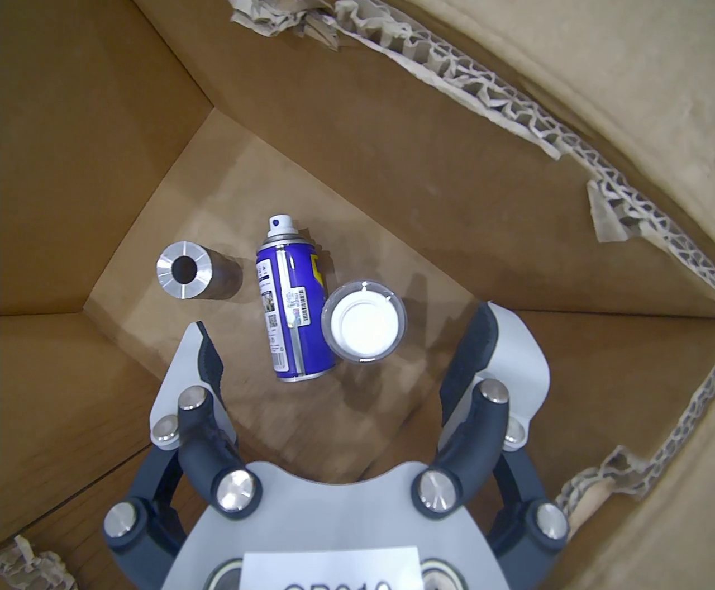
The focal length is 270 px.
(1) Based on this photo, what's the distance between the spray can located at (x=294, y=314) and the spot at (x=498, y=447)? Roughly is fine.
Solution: about 131 mm
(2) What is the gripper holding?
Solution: Nothing
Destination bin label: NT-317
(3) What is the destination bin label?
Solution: The destination bin label is NT-317.
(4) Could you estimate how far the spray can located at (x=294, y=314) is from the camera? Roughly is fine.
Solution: about 172 mm
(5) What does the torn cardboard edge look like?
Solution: The torn edge shows a wavy, corrugated layer inside.
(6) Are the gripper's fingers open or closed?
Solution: Open
